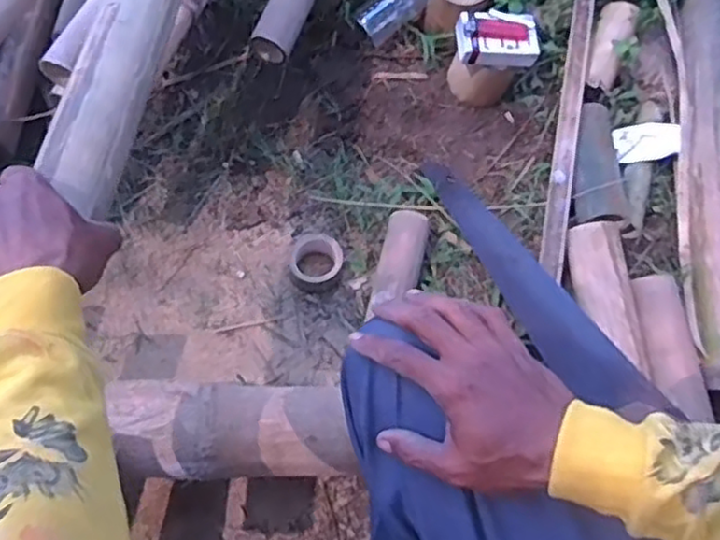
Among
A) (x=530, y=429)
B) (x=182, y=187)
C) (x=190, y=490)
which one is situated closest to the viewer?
(x=530, y=429)

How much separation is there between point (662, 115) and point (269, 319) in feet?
1.998

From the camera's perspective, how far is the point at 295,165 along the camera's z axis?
93.0cm

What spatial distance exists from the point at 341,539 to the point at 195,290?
33.6 centimetres

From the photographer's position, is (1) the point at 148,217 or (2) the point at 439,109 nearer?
(1) the point at 148,217

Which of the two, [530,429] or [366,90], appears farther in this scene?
[366,90]

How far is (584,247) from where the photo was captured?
2.842ft

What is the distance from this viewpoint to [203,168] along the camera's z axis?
3.040 feet

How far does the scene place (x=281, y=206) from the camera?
2.968ft

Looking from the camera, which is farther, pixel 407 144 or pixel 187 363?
pixel 407 144

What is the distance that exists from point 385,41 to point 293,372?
1.671 ft

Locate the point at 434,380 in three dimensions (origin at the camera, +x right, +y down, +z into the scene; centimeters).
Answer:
(4.7, 7.1, 46.0)

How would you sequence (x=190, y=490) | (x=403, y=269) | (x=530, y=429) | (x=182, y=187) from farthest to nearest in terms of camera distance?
(x=182, y=187) → (x=403, y=269) → (x=190, y=490) → (x=530, y=429)

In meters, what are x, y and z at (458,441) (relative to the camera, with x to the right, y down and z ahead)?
(0.061, 0.108, 0.451)

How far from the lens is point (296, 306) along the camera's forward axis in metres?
0.851

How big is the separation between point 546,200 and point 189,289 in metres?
0.473

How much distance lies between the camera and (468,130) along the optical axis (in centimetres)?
98.7

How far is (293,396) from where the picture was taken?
711 mm

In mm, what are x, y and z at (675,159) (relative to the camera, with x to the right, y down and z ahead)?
(410, -146, 930)

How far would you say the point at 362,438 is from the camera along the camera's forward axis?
0.515 meters

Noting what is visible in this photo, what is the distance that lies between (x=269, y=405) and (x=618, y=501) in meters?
0.359

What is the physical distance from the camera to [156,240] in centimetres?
88.0

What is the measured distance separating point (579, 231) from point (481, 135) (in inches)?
8.11
